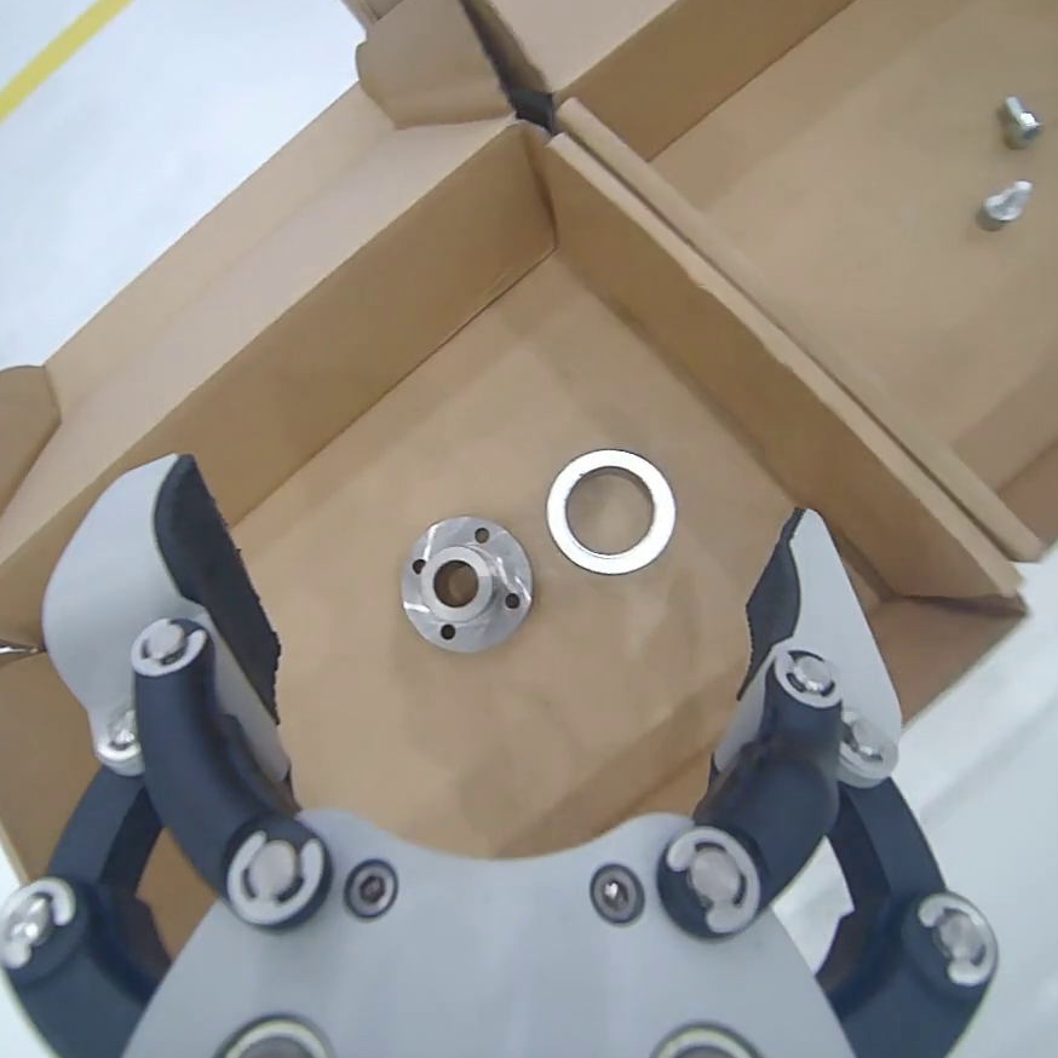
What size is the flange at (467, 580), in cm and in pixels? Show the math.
Physical span ~ 5.6 cm
Endpoints: (467, 516), (467, 651)
Apparent span = 651 - 516 = 135 px
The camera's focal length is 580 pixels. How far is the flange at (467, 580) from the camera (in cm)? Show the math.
Distance from the camera = focal length * physical span / apparent span = 580 * 5.6 / 135 = 24.1 cm
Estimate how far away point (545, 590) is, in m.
0.241
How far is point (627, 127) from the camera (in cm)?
23.7
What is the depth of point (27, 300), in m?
1.211
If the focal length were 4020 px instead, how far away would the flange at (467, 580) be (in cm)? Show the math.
Distance from the camera = focal length * physical span / apparent span = 4020 * 5.6 / 135 = 166.8 cm
